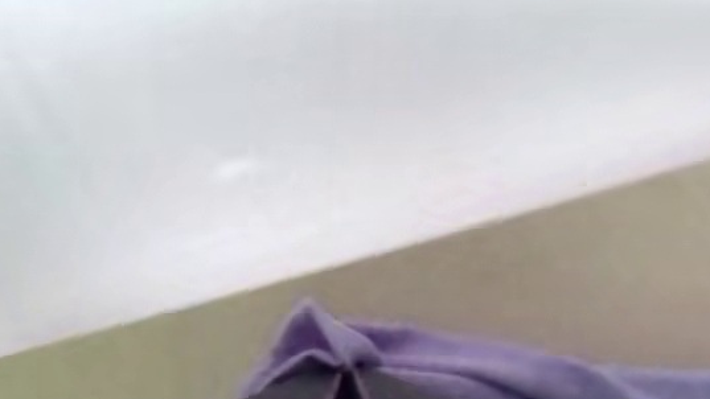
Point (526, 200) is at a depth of 11.0 inches.
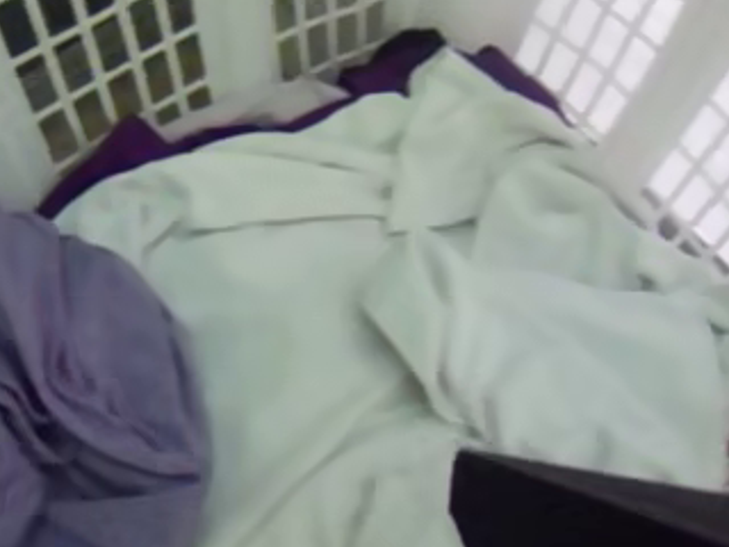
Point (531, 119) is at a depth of 18.4 inches.
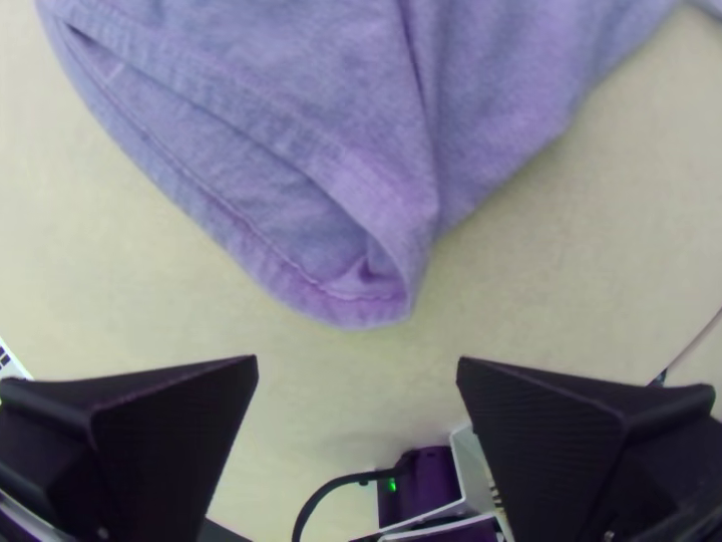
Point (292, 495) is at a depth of 9.9 inches.
